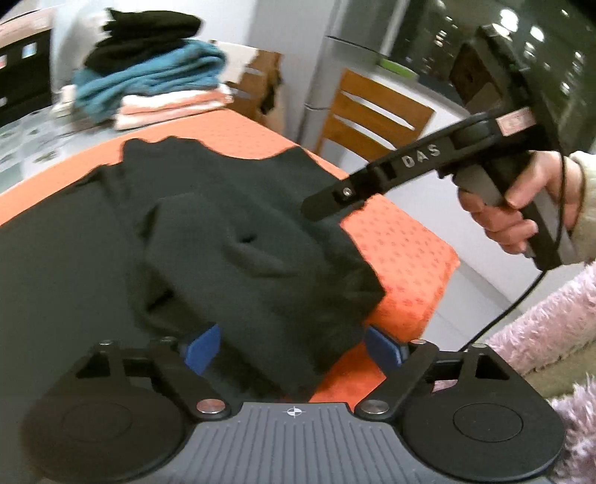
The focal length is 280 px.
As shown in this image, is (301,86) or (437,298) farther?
(301,86)

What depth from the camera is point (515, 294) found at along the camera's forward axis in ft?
4.891

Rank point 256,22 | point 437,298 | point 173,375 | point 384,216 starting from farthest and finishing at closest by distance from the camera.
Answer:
point 256,22, point 384,216, point 437,298, point 173,375

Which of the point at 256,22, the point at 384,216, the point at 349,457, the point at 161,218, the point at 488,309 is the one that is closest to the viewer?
the point at 349,457

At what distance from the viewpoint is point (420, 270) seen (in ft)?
1.210

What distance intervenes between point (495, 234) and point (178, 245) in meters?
0.240

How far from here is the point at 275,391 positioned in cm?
20.6

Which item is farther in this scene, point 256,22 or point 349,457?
point 256,22

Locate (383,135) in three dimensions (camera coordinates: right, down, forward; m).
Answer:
(0.352, -0.497, 0.989)

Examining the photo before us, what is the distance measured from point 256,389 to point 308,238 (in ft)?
0.638

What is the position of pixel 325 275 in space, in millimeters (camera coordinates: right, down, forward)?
(34, 16, 308)

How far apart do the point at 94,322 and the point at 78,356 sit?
3.8cm

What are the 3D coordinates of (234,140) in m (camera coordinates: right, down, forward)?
(-0.117, -0.234, 0.497)

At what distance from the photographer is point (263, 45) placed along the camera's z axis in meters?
1.127

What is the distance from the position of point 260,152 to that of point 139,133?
0.255m

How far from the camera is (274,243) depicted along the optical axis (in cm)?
33.0

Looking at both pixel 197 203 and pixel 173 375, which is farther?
pixel 197 203

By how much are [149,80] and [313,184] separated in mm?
403

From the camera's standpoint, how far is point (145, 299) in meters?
0.236

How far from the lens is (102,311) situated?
0.217 meters

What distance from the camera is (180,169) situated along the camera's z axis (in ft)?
1.170

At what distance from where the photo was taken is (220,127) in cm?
52.7

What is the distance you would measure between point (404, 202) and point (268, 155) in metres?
1.513
